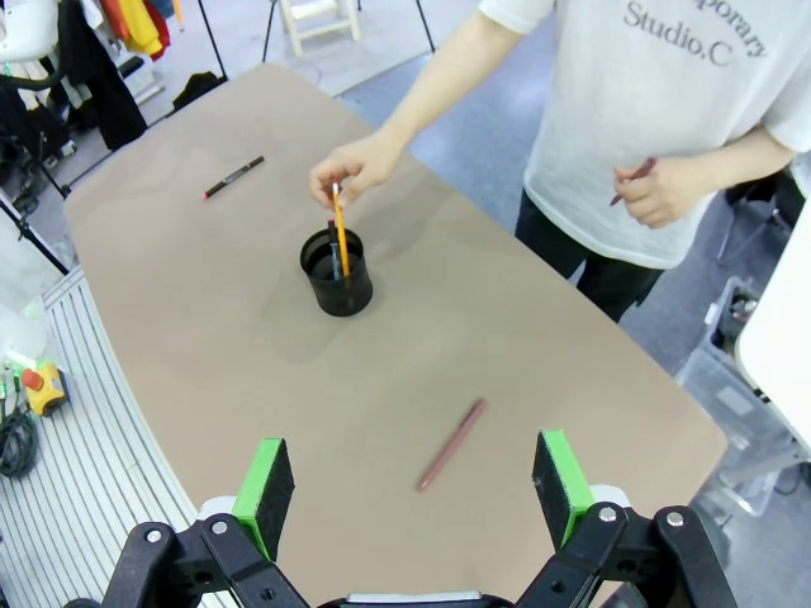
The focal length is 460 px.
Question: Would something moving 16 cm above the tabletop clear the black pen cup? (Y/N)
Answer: Y

